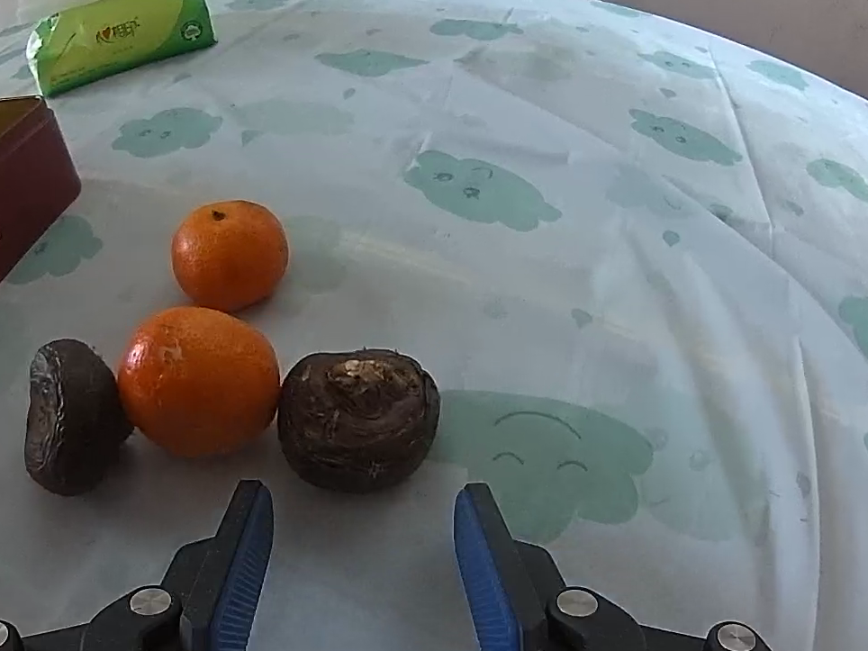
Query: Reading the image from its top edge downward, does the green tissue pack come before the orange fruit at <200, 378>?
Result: Yes
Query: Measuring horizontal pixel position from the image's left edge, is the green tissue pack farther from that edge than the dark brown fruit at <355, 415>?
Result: No
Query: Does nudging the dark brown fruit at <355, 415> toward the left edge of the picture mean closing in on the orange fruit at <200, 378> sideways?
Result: Yes
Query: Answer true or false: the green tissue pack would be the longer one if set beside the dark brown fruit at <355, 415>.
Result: True
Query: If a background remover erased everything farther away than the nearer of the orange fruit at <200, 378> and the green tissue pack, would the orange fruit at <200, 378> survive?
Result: Yes
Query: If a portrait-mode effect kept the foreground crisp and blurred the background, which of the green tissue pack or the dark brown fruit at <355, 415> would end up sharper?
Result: The dark brown fruit
